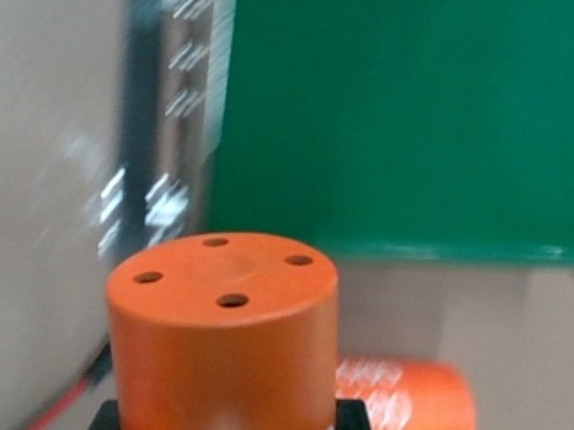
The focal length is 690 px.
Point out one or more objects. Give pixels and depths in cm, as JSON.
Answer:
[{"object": "upright orange cylinder", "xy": [224, 347], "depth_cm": 11.0}]

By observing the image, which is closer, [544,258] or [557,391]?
[544,258]

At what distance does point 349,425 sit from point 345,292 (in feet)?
0.49

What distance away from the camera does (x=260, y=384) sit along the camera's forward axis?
0.11 meters

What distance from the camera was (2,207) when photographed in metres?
0.25

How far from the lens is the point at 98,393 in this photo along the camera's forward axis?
10.52 inches

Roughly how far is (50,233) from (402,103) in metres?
0.14

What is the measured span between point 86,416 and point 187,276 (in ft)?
0.54

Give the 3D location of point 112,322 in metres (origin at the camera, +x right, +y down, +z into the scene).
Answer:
(-0.031, 0.019, 0.121)

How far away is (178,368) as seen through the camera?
0.11 m

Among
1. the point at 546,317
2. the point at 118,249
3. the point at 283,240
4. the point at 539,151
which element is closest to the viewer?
the point at 283,240

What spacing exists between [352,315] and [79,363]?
0.374 ft

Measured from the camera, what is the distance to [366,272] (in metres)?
0.30

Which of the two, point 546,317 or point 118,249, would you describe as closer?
point 118,249

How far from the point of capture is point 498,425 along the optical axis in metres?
0.33

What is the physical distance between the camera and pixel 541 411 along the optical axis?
337mm

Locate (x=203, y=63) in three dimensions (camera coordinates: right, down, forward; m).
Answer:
(-0.025, -0.045, 0.200)

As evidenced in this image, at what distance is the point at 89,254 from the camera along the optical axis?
0.853ft
